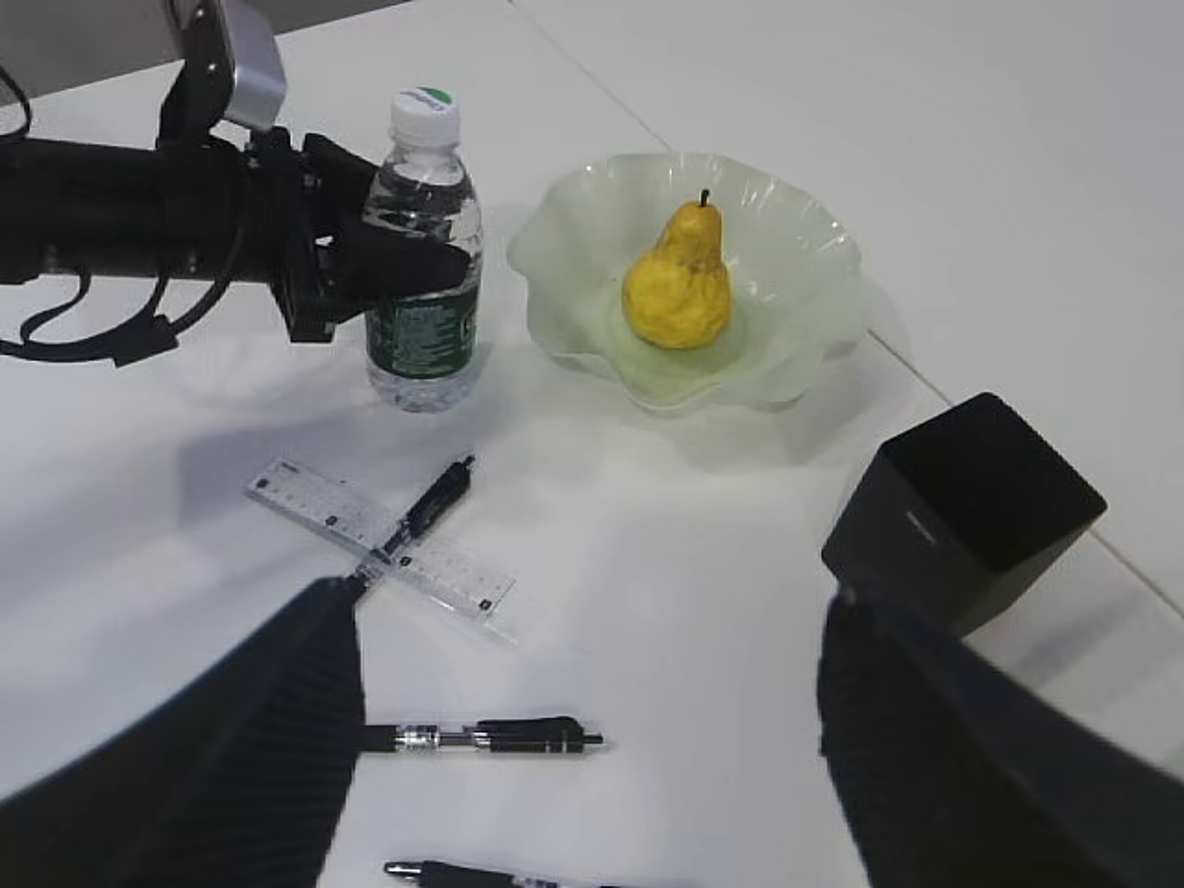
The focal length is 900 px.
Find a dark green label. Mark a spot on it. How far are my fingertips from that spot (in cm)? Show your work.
Where the fingertips would meet: at (586, 599), depth ~ 12.1 cm
Dark green label: at (417, 337), depth ~ 49.0 cm
Forward = object depth - fingertip depth = 49.0 - 12.1 = 36.9 cm
Right of the fingertips ~ -9.5 cm
Down from the fingertips ~ -6.4 cm
Straight-line distance = sqrt(forward**2 + right**2 + down**2) = sqrt(36.9**2 + (-9.5)**2 + (-6.4)**2) = 38.6 cm
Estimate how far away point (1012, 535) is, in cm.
38.7
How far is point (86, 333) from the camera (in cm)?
55.8
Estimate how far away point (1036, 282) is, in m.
0.64
